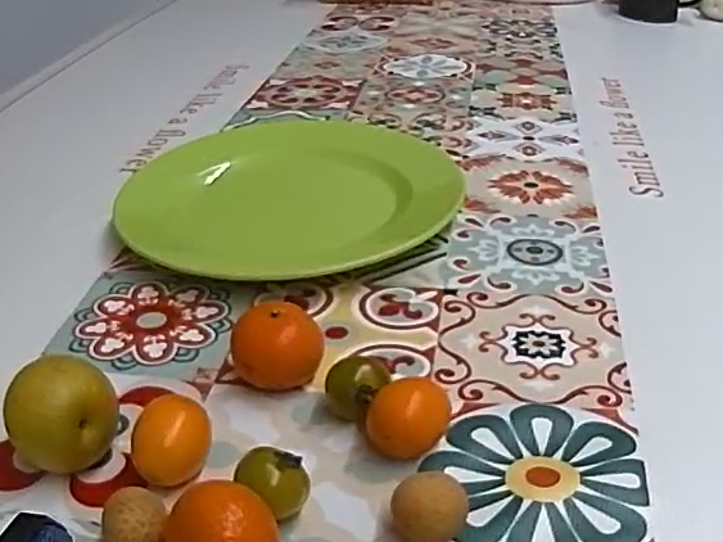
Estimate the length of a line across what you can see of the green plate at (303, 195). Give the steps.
True size ≈ 21.8 cm
Edge pixels: (114, 214), (462, 185)
Size in pixels = √((462 − 114)² + (214 − 185)²) = 349 px
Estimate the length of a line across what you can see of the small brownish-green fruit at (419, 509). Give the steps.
True size ≈ 2.8 cm
Edge pixels: (389, 509), (468, 509)
Size in pixels = 468 − 389 = 79 px
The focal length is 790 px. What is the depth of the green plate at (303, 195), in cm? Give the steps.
Depth = focal length × true size ÷ size in pixels = 790 × 21.8 ÷ 349 = 49.3 cm
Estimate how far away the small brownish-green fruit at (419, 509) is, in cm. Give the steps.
Depth = focal length × true size ÷ size in pixels = 790 × 2.8 ÷ 79 = 28.0 cm
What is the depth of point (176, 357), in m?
0.378
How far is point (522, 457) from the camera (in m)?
0.321
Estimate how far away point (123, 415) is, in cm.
34.1
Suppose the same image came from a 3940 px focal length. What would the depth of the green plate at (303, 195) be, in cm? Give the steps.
Depth = focal length × true size ÷ size in pixels = 3940 × 21.8 ÷ 349 = 246.1 cm
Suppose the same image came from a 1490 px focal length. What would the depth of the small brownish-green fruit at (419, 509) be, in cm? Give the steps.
Depth = focal length × true size ÷ size in pixels = 1490 × 2.8 ÷ 79 = 52.8 cm
